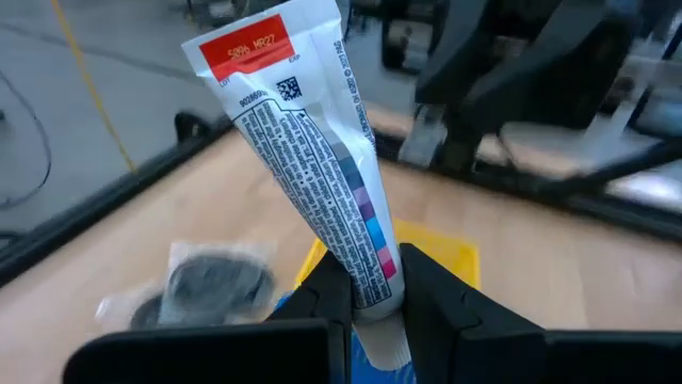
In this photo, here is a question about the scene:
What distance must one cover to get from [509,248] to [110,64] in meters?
3.619

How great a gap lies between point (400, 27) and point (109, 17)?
520.4 cm

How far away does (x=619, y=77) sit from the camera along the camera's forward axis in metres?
0.159

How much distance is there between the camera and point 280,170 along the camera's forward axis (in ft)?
0.265

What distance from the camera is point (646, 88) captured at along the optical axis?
0.515ft

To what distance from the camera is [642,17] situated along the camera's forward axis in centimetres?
14.1

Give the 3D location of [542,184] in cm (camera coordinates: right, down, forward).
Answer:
(28.0, -1.6, 48.3)

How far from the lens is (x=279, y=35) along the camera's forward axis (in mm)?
77

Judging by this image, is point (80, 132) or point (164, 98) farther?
point (164, 98)

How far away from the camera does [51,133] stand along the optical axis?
2.068 meters

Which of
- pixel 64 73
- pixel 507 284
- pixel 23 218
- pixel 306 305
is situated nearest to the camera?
pixel 306 305

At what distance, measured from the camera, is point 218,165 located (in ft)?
1.641

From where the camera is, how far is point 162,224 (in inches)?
15.83

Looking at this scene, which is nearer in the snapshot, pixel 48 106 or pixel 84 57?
pixel 48 106

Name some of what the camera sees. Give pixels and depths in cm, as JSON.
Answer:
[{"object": "white tube", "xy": [319, 160], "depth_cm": 8.1}]

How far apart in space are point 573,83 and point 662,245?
1.407ft

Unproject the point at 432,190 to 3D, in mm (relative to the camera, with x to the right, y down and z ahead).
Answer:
(126, -7, 492)

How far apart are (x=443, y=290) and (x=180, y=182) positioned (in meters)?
0.462
